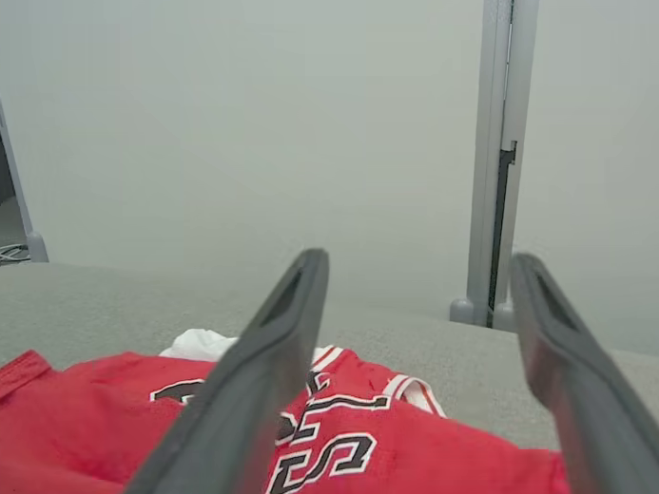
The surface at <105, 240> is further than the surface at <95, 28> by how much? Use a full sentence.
The extra depth of the surface at <105, 240> over the surface at <95, 28> is 16.6 cm.
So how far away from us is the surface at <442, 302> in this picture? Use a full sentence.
The range from the camera to the surface at <442, 302> is 75.8 cm.
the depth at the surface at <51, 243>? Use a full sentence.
The surface at <51, 243> has a depth from the camera of 108.4 cm.
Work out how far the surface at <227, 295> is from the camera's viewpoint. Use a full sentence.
From where the picture was taken, the surface at <227, 295> is about 55.2 cm away.
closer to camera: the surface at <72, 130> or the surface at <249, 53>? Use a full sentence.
Comparing the surface at <72, 130> with the surface at <249, 53>, the nearer to the camera is the surface at <249, 53>.
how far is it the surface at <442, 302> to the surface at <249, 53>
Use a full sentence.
The distance of the surface at <442, 302> from the surface at <249, 53> is about 50.0 cm.
